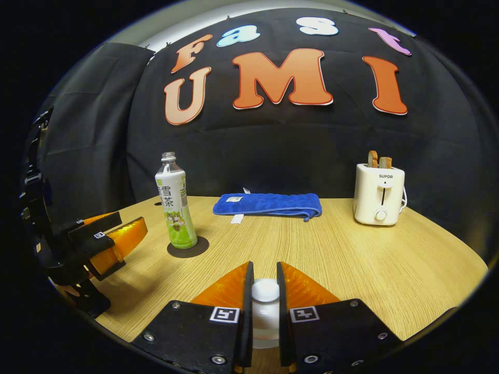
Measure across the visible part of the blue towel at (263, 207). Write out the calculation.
Actual size ≈ 35.4 cm
Edge pixels: (213, 207), (321, 207)
Apparent size = 321 - 213 = 108 px
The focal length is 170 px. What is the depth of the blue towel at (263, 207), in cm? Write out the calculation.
Distance from the camera = focal length · actual size / apparent size = 170 · 35.4 / 108 = 55.7 cm
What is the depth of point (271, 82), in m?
0.507
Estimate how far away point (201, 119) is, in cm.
63.0
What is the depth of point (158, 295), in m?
0.158
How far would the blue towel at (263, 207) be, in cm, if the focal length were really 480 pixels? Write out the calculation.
Distance from the camera = focal length · actual size / apparent size = 480 · 35.4 / 108 = 157.3 cm
